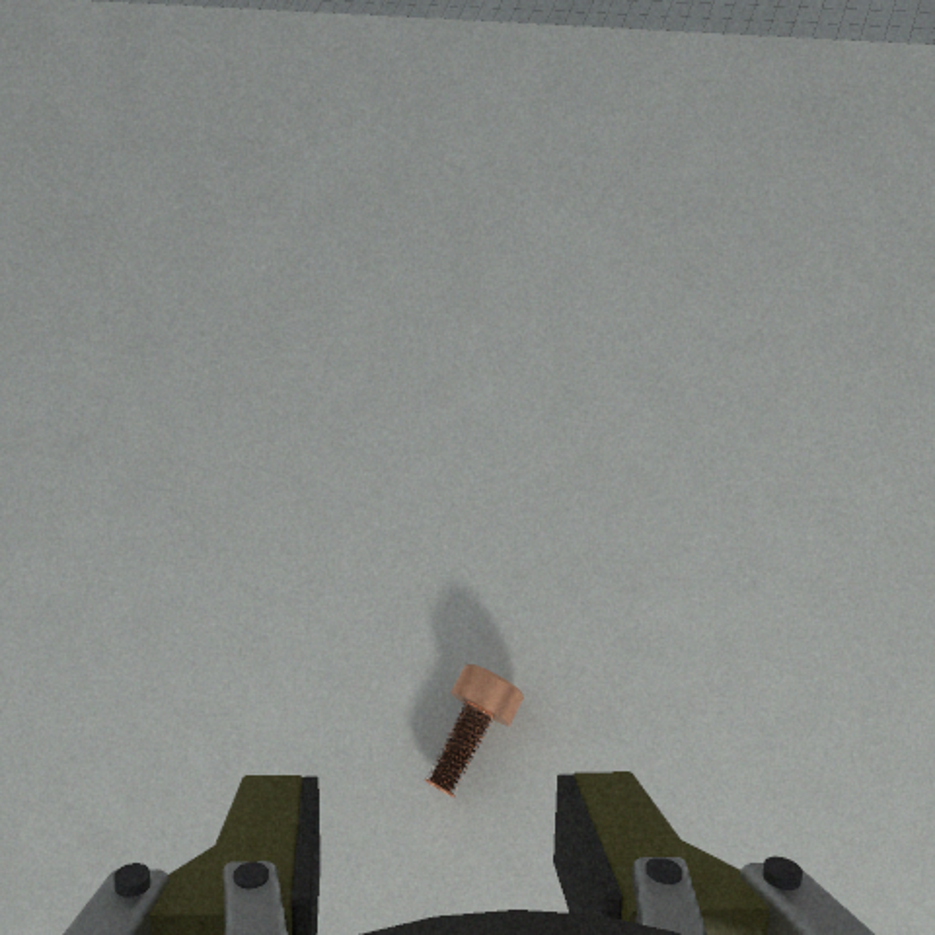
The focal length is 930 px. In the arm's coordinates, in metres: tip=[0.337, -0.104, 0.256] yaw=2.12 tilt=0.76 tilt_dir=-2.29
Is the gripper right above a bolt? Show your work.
Bolt: at (474, 723)
Where the gripper would land, going straight down: (550, 883)
Gap right in the image ≈ -0.019 m
Gap up in the image ≈ 0.049 m
Image right, in the arm's axes = (cos(yaw), sin(yaw)) = (cos(2.12), sin(2.12)) = (-0.522, 0.853)
Image up, in the arm's axes = (-sin(yaw), cos(yaw)) = (-0.853, -0.522)
Move = gap right × image right + gap up × image up = -0.019 × (-0.522, 0.853) + 0.049 × (-0.853, -0.522) = (-0.032, -0.042) m
Target = tip + move = (0.337, -0.104) + (-0.032, -0.042) = (0.305, -0.146) m
Length of the move = √((-0.032)² + (-0.042)²) = 0.053 m
Lined up (within 0.02 m)? 0.053 ≥ 0.02, so no
